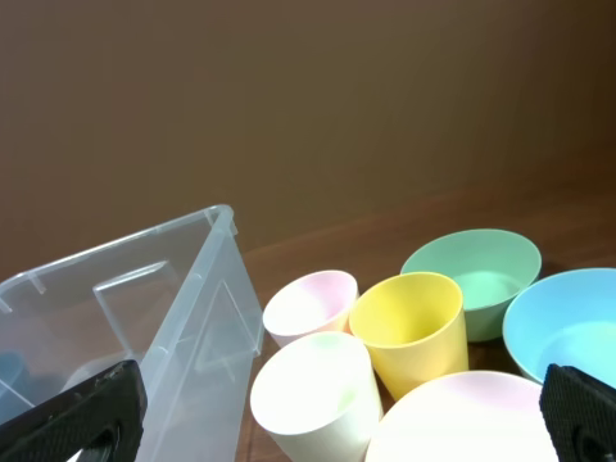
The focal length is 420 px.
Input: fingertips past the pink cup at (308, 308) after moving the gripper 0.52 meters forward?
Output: Yes.
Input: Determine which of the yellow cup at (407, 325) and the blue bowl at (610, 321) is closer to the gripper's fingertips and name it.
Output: The yellow cup.
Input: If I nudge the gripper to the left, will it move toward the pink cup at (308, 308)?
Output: Yes.
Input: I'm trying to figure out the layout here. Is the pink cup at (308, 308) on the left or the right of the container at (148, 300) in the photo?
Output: Right.
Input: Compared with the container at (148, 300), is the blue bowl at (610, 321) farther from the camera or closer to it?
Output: Closer.
